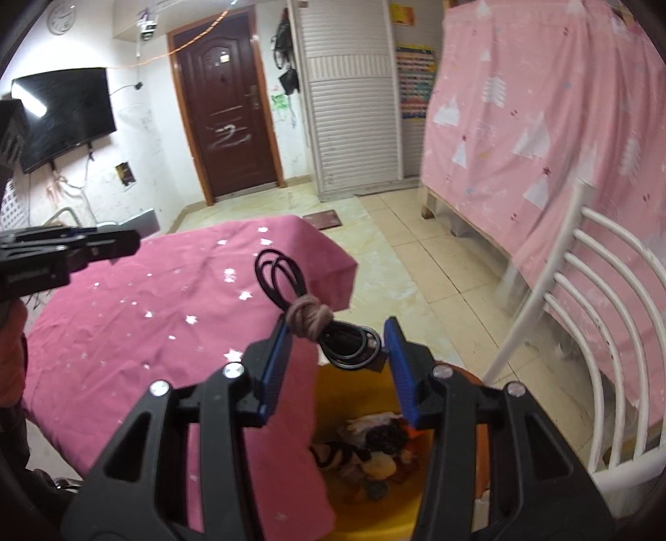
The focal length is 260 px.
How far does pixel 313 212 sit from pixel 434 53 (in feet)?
5.917

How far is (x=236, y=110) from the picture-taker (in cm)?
207.1

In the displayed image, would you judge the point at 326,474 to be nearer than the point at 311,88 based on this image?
Yes

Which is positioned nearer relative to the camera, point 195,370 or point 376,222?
point 195,370

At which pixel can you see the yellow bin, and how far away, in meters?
(358, 395), 0.338 meters

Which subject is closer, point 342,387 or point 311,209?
point 342,387

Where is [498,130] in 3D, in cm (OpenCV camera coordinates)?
(76.3, -63.0, 92.1)

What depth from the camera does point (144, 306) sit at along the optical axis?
0.248 m

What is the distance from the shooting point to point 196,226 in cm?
216.7

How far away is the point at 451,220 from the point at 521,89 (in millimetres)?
964

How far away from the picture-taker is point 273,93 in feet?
6.569

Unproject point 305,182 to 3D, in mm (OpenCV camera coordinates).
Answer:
(-340, -849, 2613)

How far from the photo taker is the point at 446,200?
1.405 metres

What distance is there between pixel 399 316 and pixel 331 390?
0.872 m

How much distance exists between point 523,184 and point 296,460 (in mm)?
1193

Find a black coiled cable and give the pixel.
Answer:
(334, 341)

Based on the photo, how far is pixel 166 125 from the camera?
6.137ft

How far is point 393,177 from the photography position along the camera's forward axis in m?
2.156

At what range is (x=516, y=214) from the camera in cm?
91.3
